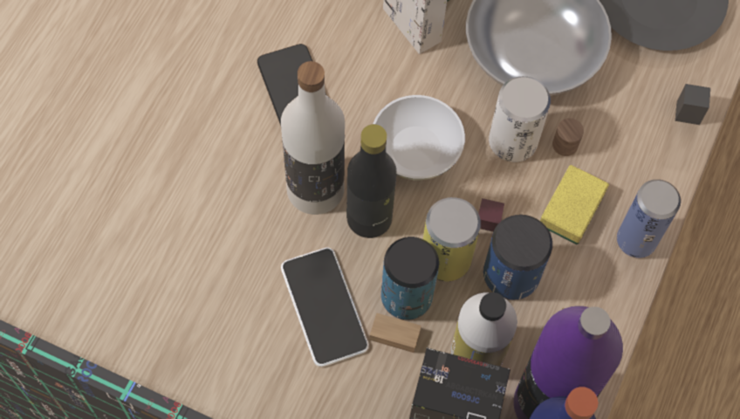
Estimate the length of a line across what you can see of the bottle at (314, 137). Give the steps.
Actual size: about 7.3 cm
Opposite edges: (282, 137), (344, 137)
Size in pixels = 344 - 282 = 62 px
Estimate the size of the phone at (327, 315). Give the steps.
Actual size: about 14.8 cm
Opposite edges: (306, 254), (343, 360)
Size in pixels = sqrt((343 - 306)^2 + (360 - 254)^2) = 112 px
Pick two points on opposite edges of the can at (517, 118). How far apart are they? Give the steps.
Actual size: about 6.3 cm
Opposite edges: (494, 113), (543, 125)
Size in pixels = sqrt((543 - 494)^2 + (125 - 113)^2) = 50 px
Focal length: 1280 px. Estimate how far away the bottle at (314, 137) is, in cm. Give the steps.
Depth = focal length * actual size / size in pixels = 1280 * 7.3 / 62 = 150.7 cm
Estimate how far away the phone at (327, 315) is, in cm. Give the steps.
Depth = focal length * actual size / size in pixels = 1280 * 14.8 / 112 = 169.1 cm
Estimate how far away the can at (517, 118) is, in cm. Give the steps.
Depth = focal length * actual size / size in pixels = 1280 * 6.3 / 50 = 161.3 cm
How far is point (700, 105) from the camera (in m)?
1.69
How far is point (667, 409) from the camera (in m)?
2.48
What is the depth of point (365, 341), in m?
1.59
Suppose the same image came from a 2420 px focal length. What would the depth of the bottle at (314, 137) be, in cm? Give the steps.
Depth = focal length * actual size / size in pixels = 2420 * 7.3 / 62 = 284.9 cm
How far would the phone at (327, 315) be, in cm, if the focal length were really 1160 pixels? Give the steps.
Depth = focal length * actual size / size in pixels = 1160 * 14.8 / 112 = 153.3 cm
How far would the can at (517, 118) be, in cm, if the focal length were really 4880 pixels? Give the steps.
Depth = focal length * actual size / size in pixels = 4880 * 6.3 / 50 = 614.9 cm
